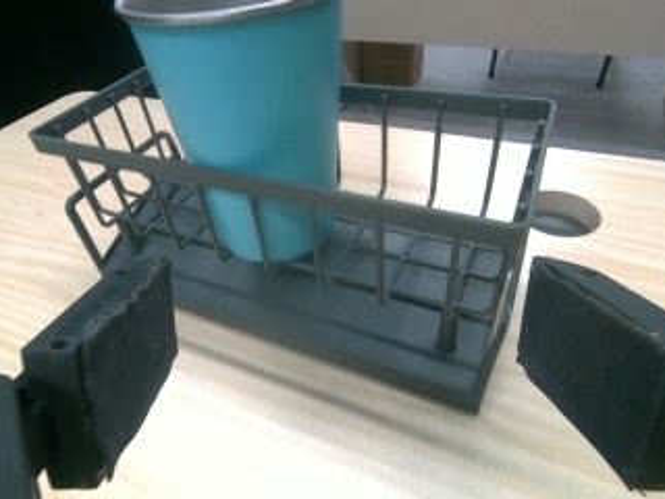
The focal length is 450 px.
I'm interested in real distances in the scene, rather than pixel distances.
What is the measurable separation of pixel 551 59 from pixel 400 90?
2188 millimetres

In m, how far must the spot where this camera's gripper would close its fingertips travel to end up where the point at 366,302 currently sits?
0.112

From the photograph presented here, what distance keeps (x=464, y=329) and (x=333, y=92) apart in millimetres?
118

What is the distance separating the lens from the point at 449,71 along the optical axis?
2010mm

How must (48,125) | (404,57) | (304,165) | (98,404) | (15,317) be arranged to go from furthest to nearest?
(404,57) > (15,317) > (48,125) > (304,165) > (98,404)

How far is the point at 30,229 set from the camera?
13.06 inches

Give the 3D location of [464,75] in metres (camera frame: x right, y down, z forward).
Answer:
(0.561, -0.743, 1.962)

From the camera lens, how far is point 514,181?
13.08 inches

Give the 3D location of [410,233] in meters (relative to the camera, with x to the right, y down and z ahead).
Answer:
(0.040, -0.008, 0.237)

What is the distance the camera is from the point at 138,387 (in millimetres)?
76

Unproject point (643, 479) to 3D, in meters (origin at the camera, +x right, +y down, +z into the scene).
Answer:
(0.048, 0.036, 0.073)

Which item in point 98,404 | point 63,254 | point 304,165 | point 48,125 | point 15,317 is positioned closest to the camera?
point 98,404

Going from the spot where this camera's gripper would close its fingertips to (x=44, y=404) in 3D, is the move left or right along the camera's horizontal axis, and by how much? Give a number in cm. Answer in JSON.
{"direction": "left", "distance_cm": 4.2}

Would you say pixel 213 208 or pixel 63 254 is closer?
pixel 213 208

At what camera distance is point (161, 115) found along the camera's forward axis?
46.3cm

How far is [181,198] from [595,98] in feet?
6.236

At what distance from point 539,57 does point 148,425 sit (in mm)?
2331

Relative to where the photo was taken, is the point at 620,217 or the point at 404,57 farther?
the point at 404,57

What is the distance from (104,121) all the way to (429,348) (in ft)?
1.386

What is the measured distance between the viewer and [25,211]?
35.1cm

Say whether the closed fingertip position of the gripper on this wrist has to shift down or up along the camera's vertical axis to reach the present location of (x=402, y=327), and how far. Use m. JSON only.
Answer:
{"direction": "down", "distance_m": 0.030}

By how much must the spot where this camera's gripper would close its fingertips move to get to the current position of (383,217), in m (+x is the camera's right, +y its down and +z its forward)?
(0.015, -0.017, 0.042)

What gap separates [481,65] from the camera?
80.00 inches

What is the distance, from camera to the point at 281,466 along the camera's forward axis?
0.191m

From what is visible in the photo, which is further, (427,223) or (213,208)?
(213,208)

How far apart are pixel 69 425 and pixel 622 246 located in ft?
0.986

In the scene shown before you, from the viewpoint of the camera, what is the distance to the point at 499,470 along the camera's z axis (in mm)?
185
